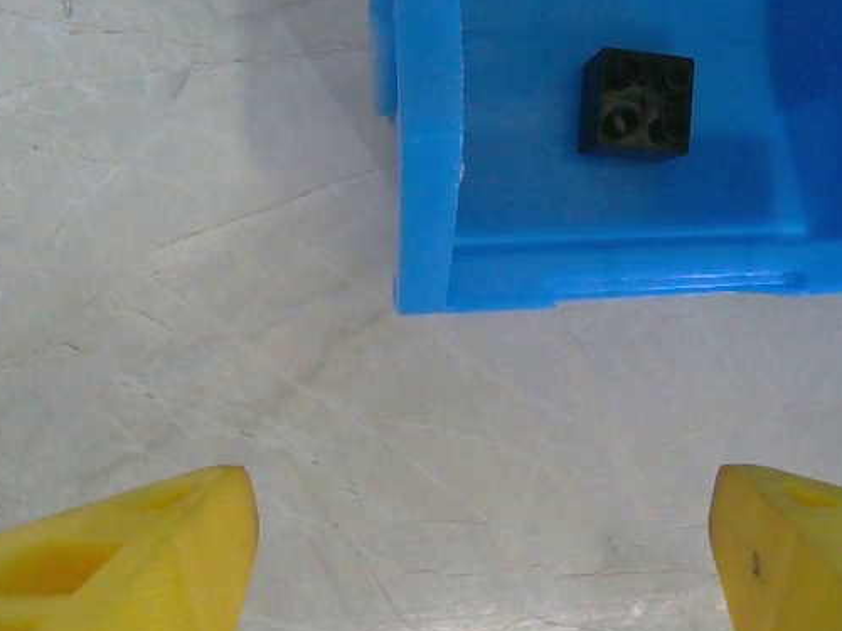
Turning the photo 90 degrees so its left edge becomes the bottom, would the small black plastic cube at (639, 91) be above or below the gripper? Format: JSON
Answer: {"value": "above"}
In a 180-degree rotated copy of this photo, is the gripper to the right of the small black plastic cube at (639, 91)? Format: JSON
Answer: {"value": "yes"}
